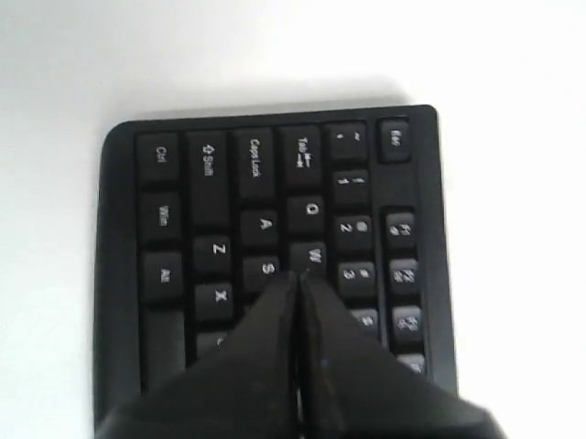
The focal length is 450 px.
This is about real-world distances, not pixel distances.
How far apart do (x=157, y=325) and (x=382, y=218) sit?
9.9cm

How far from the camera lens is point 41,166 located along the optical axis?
0.642ft

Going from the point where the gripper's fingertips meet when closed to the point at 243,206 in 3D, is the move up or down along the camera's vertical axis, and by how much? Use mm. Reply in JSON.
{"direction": "up", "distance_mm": 32}

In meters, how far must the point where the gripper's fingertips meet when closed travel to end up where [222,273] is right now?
0.067

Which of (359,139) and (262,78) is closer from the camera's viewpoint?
(359,139)

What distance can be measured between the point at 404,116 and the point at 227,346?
0.449 ft

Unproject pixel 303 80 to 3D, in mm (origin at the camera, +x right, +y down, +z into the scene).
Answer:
(5, -55, 205)

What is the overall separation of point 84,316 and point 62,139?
0.252 feet

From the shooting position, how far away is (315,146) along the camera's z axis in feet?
0.602

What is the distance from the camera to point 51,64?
199mm

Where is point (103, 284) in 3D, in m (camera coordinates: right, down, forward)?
(-0.076, 0.034, 0.183)

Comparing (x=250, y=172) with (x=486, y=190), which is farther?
(x=486, y=190)

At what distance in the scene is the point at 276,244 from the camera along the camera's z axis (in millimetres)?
180

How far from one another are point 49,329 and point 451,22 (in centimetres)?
22.3

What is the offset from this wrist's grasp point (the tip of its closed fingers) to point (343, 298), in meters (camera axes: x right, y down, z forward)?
(0.019, 0.005, 0.059)

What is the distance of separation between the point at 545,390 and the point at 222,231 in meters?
0.158

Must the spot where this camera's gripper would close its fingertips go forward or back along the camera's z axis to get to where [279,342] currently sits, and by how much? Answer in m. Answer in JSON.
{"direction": "back", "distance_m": 0.041}

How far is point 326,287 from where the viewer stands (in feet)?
0.341

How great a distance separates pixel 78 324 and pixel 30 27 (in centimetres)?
13.1

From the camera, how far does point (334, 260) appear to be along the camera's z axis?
0.181 meters

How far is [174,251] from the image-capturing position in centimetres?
18.0

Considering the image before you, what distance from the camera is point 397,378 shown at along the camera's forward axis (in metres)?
0.066

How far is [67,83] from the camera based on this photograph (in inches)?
7.84

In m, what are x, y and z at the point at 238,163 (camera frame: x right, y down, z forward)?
(-0.022, -0.016, 0.182)
